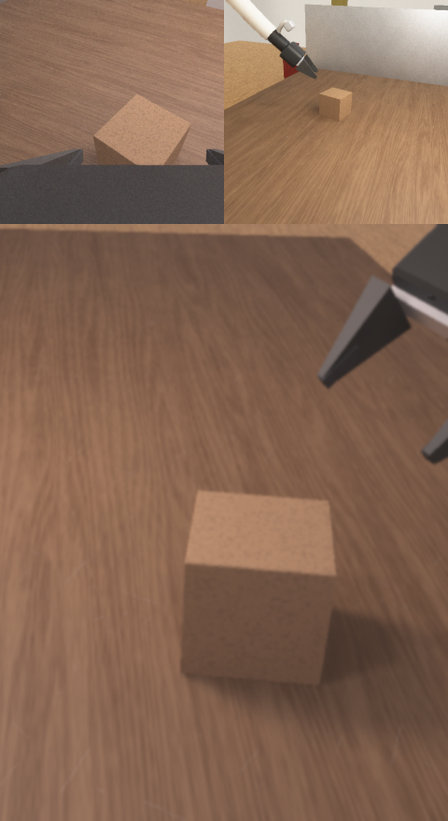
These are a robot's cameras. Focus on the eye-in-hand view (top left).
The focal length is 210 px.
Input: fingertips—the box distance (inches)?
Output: ~3.4 in
